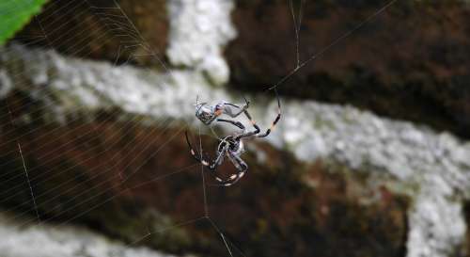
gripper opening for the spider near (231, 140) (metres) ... 0.03
